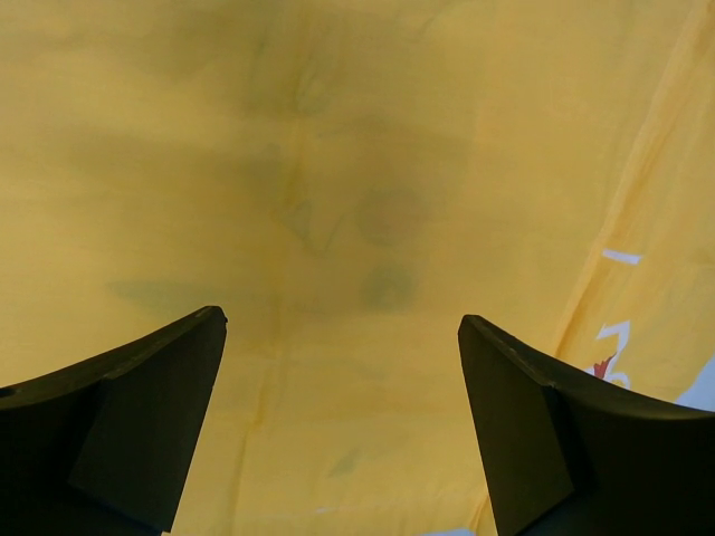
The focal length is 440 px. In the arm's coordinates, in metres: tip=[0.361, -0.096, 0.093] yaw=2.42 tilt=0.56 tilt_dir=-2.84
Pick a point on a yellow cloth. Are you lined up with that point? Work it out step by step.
Yellow cloth: at (355, 173)
Going straight down, the gripper lands at: (298, 244)
Offset right in the picture ≈ 0.029 m
Offset up in the picture ≈ 0.034 m
Picture right, in the arm's axes = (cos(yaw), sin(yaw)) = (cos(2.42), sin(2.42)) = (-0.751, 0.661)
Picture up, in the arm's axes = (-sin(yaw), cos(yaw)) = (-0.661, -0.751)
Move = offset right × picture right + offset up × picture up = 0.029 × (-0.751, 0.661) + 0.034 × (-0.661, -0.751) = (-0.044, -0.006) m
New position = tip + move = (0.361, -0.096) + (-0.044, -0.006) = (0.317, -0.102) m
Length of the move = √((-0.044)² + (-0.006)²) = 0.044 m
Lined up (within 0.02 m)? 0.044 ≥ 0.02, so no
